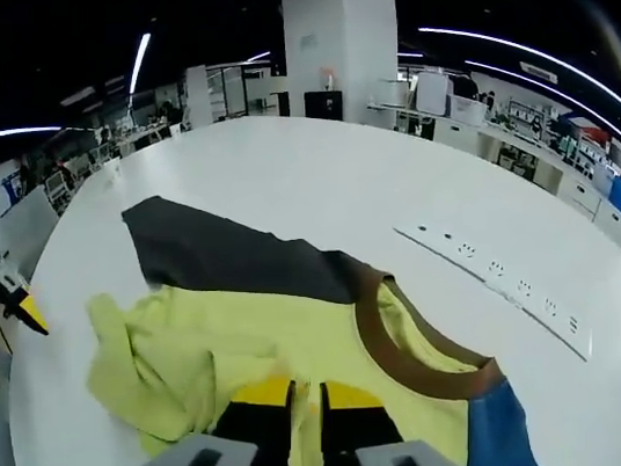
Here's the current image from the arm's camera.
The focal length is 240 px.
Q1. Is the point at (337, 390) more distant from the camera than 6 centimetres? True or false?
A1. true

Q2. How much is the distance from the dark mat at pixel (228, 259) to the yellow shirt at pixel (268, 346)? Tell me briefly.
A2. Best guess: 11.9 centimetres.

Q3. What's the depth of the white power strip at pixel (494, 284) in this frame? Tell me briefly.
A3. Roughly 19.9 centimetres from the viewpoint.

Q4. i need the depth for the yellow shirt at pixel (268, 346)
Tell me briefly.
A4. Somewhere near 15.4 centimetres.

